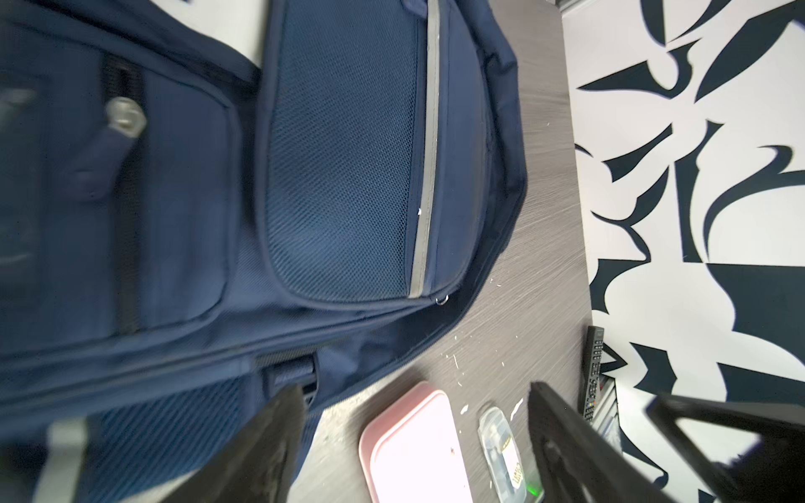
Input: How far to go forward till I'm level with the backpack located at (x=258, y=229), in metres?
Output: 0.072 m
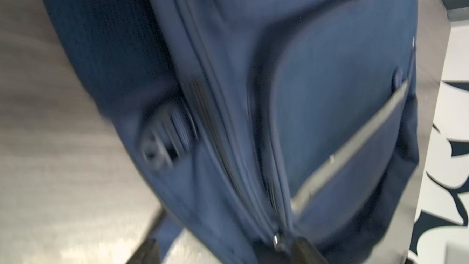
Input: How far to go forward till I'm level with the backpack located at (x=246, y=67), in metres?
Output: 0.054 m
